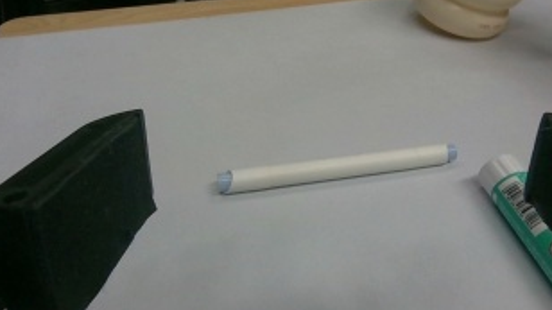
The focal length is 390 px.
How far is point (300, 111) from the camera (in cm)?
28.4
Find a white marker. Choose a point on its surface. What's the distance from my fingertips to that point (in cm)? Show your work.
Where the fingertips would meet: pixel (334, 137), depth ~ 11.4 cm
White marker: pixel (266, 178), depth ~ 22.0 cm
Forward = object depth - fingertip depth = 22.0 - 11.4 = 10.6 cm
Right of the fingertips ~ -2.9 cm
Down from the fingertips ~ 3.0 cm
Distance = sqrt(forward**2 + right**2 + down**2) = sqrt(10.6**2 + (-2.9)**2 + 3.0**2) = 11.4 cm
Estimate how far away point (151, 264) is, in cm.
18.0
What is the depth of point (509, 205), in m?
0.21
